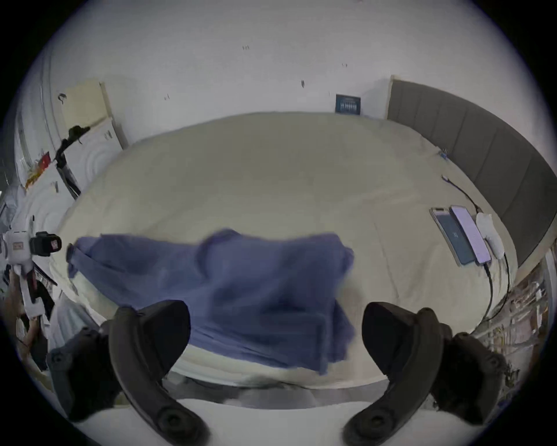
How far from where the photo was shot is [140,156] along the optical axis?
24.13 inches

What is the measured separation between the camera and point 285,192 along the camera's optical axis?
30.9 centimetres

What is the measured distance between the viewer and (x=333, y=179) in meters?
0.328

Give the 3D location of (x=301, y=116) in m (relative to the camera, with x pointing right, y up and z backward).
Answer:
(0.121, 0.562, -0.747)

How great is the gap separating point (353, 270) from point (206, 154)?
0.504 metres

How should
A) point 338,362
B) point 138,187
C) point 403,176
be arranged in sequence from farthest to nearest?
point 138,187 > point 403,176 > point 338,362

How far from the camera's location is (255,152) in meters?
0.430

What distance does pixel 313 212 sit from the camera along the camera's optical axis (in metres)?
0.272

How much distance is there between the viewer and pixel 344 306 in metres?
0.176

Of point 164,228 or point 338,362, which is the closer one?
point 338,362

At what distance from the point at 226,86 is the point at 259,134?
26.55 inches

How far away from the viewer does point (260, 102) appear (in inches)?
35.01

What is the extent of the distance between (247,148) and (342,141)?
29.9 cm

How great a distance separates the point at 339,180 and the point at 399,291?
0.241 meters

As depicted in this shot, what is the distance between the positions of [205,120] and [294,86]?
0.660 m

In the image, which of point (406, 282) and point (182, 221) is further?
point (182, 221)

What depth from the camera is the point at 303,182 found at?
0.325m

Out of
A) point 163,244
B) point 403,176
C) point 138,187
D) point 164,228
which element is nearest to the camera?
point 163,244

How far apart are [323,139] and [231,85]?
2.737 feet

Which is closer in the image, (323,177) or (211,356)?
(211,356)

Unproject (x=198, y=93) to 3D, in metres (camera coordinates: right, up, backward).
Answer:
(-0.548, 0.890, -0.813)

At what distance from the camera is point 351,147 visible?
43.0cm

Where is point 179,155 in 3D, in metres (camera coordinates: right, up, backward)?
(-0.356, 0.242, -0.492)
